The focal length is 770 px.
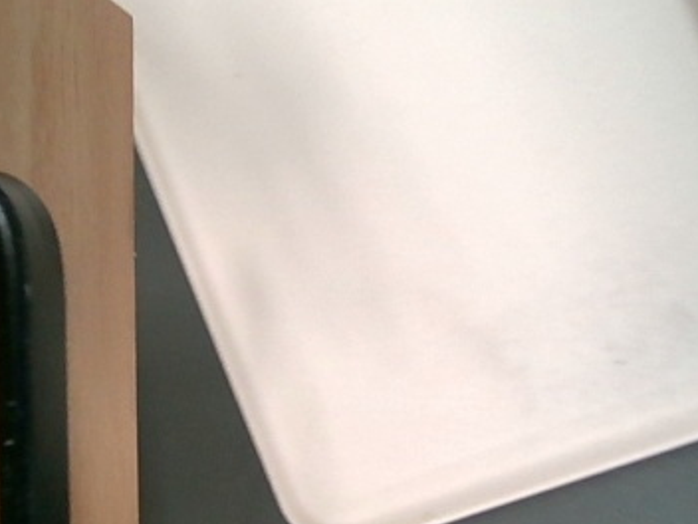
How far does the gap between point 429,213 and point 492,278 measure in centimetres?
4.5

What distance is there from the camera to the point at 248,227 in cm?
40.6

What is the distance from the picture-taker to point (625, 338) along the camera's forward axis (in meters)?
0.371

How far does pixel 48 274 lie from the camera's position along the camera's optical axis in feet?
0.412

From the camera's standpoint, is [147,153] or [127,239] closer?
[127,239]

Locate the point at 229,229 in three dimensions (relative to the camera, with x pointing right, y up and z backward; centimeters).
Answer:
(-6.4, 1.7, -40.8)

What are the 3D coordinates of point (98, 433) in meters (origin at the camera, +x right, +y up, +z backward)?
(-0.071, -0.049, -0.209)

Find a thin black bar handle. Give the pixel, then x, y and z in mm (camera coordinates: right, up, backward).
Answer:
(32, 469), at (-50, -33, -116)

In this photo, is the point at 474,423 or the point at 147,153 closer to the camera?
the point at 474,423

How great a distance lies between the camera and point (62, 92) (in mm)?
207

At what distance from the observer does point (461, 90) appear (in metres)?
0.390

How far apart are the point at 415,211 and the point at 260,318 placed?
9.8cm

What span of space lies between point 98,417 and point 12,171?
72 millimetres

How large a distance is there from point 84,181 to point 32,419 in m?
0.110

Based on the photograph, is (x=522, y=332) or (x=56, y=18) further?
(x=522, y=332)

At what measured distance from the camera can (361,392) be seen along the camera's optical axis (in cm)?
39.3

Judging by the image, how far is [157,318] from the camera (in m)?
0.417

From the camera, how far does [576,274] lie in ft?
1.236
